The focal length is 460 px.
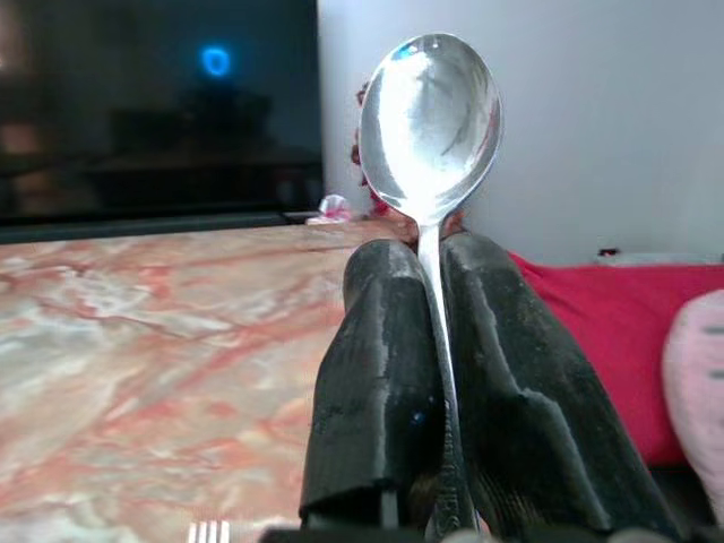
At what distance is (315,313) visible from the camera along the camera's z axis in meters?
0.534

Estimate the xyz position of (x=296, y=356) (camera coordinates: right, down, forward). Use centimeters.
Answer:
(-6.3, 8.8, 45.0)

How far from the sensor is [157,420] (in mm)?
368

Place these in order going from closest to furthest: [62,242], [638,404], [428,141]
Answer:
1. [428,141]
2. [638,404]
3. [62,242]

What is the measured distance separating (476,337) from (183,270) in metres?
0.664

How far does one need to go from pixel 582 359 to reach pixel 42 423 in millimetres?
430

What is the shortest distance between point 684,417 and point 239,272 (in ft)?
1.974

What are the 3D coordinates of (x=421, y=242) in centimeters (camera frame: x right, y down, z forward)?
(1.4, -0.6, 10.5)

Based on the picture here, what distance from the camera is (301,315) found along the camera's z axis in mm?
532

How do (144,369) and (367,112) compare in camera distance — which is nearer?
(367,112)

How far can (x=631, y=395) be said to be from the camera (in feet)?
2.002

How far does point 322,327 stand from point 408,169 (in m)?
0.401

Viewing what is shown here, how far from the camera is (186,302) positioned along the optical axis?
1.851 ft

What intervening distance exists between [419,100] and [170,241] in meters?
0.789

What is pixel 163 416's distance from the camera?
1.216ft

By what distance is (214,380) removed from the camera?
1.367ft

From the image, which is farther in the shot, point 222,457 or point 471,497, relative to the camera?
point 222,457

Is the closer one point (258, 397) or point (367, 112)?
point (367, 112)

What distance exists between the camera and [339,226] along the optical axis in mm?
882

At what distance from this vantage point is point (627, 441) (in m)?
0.062

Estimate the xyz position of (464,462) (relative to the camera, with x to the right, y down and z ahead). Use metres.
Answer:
(0.016, 0.030, 0.069)

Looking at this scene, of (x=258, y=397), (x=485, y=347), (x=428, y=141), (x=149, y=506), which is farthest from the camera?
(x=258, y=397)

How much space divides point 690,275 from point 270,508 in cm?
87.6
